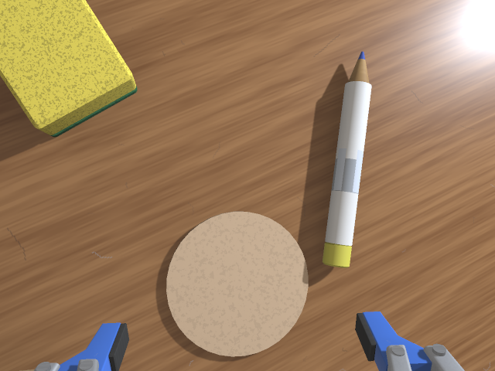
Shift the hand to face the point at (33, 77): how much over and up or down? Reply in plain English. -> Shift 10.4 cm left and 9.5 cm up.
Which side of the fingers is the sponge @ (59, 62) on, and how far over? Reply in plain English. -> It comes to 9.1 cm left.
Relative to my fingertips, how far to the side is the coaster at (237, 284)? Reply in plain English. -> 0.2 cm left to line up with the coaster.
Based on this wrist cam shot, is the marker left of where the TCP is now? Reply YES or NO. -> NO
